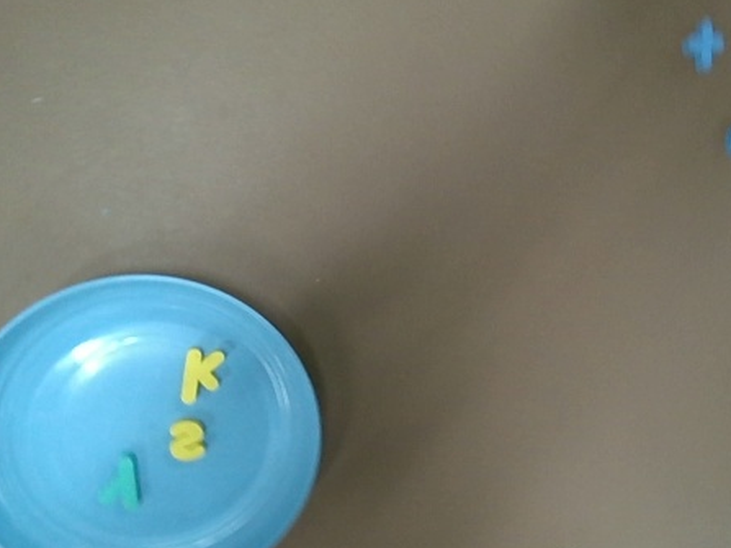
Which is closest to the camera between point (61,403) and point (497,532)?
Point (61,403).
Distance from camera to the blue plate located at (58,403): does it exceed 10 in?
Yes.
Where along the depth axis is point (115,409), counting from the camera? A rough figure will do.
Approximately 15 in.
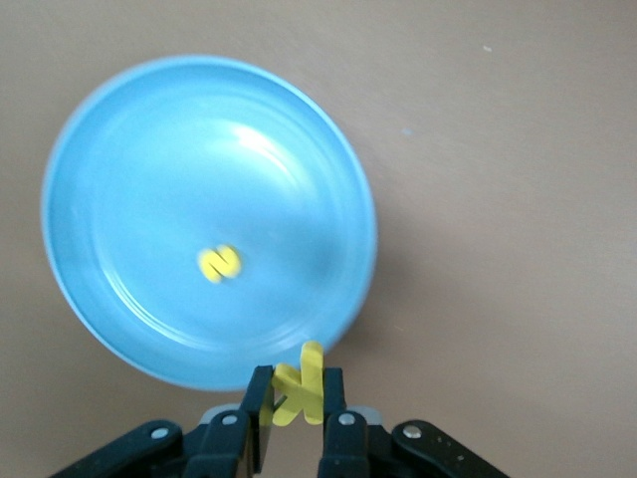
Which is closest to the camera between point (59,311) and point (225,84)?
Point (225,84).
Distance from camera to the blue plate located at (120,179): does it exceed 3.9 in?
Yes.
Where along the depth axis is point (238,172), counting from the camera? A rough figure will do.
Approximately 9 in.
